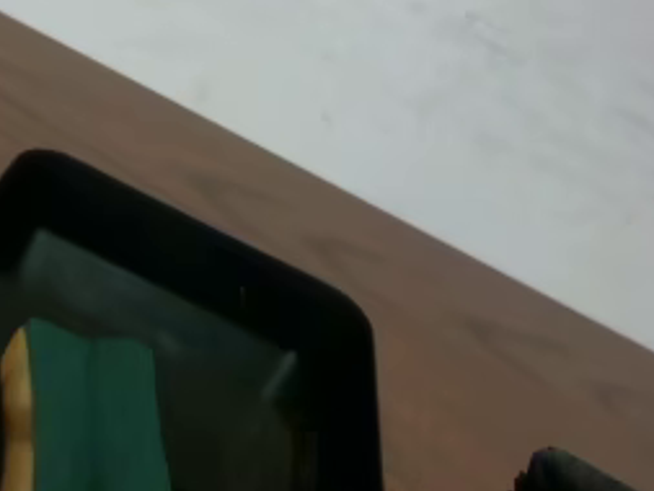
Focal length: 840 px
Input: How far does point <254, 487> lie from the point of view of this shot?
Output: About 13.7 in.
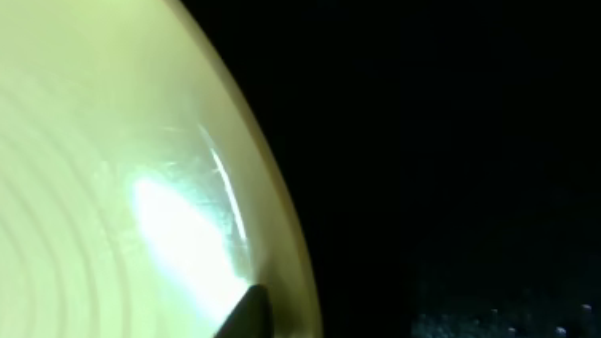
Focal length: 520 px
Input: How far does point <40, 275> lie from the point of view of this shot?
Output: About 4.1 in.
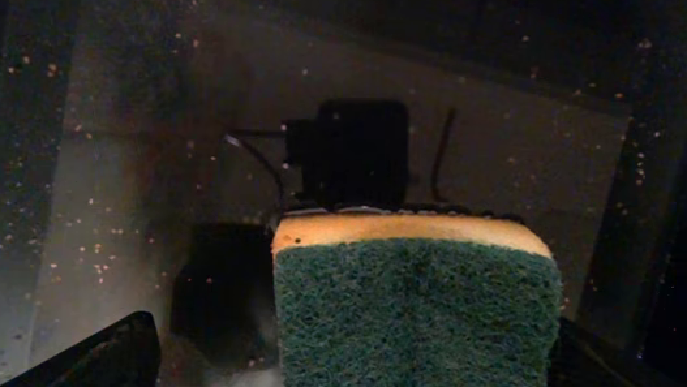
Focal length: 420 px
Input: How far does point <342, 136> lie from the point of view of this shot?
Output: About 4.1 in.
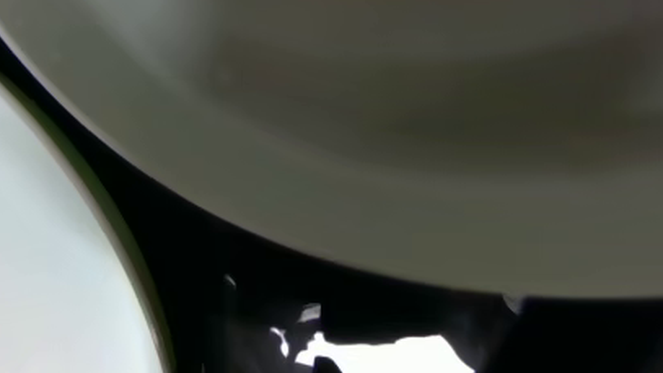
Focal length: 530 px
Input: How far does point <566, 119> lie from the point of view of this shot?
Output: About 3.9 in.
